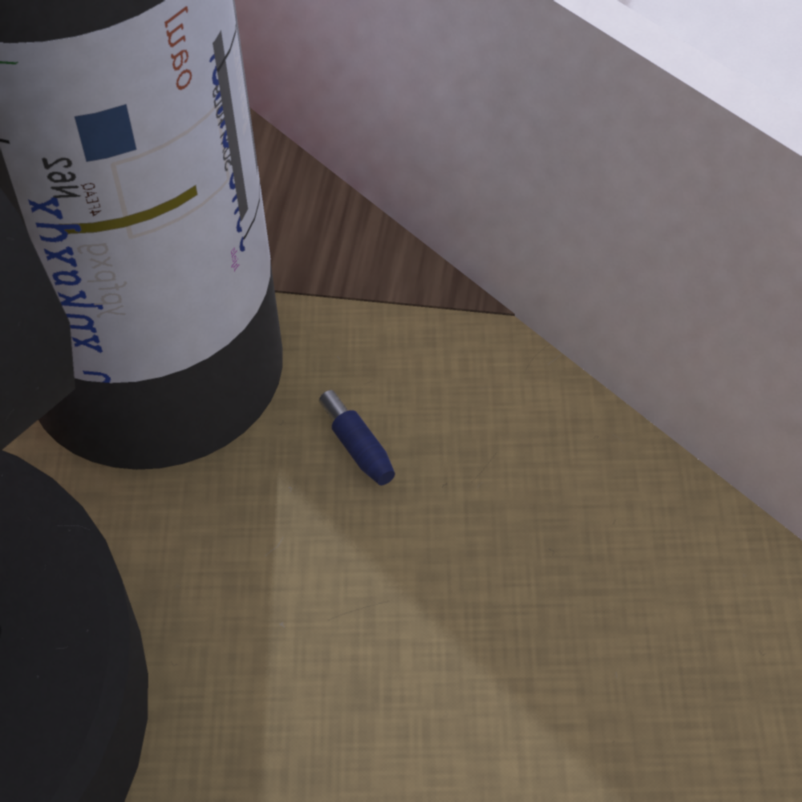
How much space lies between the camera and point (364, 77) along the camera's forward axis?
1.408 feet

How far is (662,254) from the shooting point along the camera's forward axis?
366 mm

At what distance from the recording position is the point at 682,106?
329 millimetres

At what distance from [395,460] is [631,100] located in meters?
0.124

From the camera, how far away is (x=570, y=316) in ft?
1.366

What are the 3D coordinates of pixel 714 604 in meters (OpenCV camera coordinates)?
(0.082, 0.053, 0.379)

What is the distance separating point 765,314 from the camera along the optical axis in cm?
34.8

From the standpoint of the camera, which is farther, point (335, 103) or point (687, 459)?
point (335, 103)

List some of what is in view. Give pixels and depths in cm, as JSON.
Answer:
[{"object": "plug", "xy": [358, 439], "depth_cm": 40.4}]

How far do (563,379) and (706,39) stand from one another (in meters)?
0.161

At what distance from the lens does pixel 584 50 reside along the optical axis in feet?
1.130

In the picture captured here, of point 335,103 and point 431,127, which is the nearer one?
point 431,127

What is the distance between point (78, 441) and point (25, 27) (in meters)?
0.146

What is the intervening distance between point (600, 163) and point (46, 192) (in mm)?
137

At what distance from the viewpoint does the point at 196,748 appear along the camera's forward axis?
35.8 cm

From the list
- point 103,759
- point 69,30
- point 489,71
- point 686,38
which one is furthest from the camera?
point 686,38

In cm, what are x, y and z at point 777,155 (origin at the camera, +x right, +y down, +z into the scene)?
(8.2, -5.3, 31.4)

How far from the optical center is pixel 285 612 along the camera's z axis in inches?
15.00
